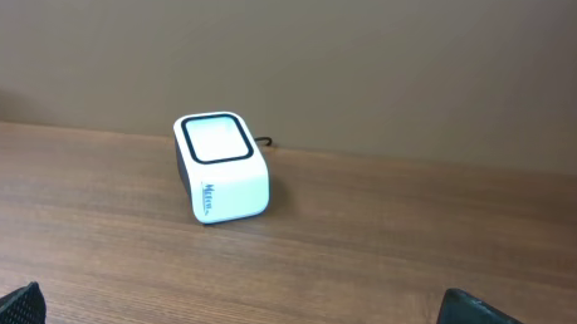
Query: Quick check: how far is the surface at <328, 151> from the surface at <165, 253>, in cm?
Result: ~32.2 centimeters.
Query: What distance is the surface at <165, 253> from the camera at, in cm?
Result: ~39.5 centimeters.
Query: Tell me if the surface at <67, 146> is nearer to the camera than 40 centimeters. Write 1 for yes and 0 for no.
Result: 0
